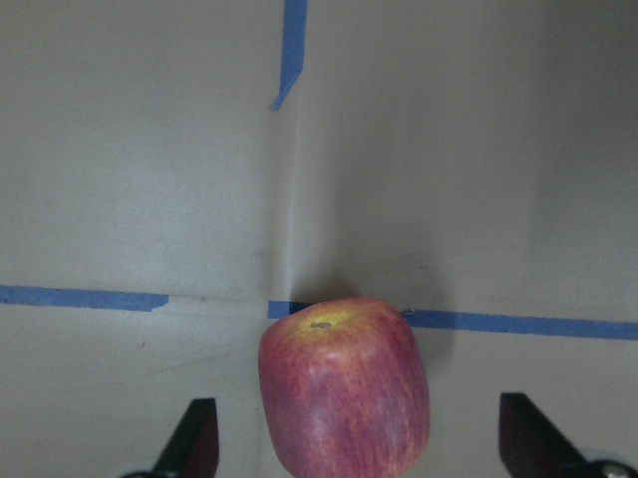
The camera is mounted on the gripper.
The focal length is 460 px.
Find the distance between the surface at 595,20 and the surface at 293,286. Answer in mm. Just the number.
182
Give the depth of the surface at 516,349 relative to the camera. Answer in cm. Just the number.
24.1
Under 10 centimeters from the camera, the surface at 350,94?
no
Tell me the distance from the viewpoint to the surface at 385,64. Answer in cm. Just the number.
20.6
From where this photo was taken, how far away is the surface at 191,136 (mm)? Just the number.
214
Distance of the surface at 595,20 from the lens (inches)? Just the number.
7.9
